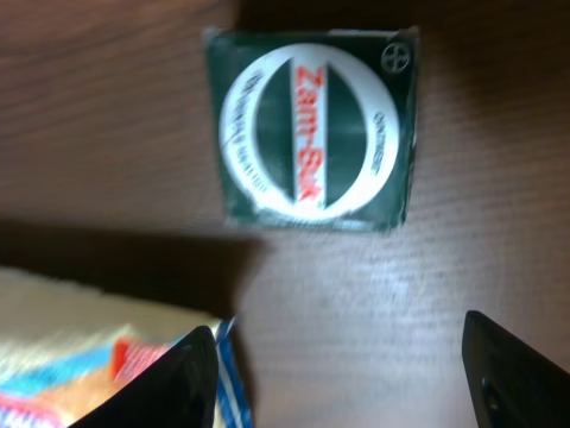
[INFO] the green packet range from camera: 11 cm
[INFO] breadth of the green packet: 6 cm
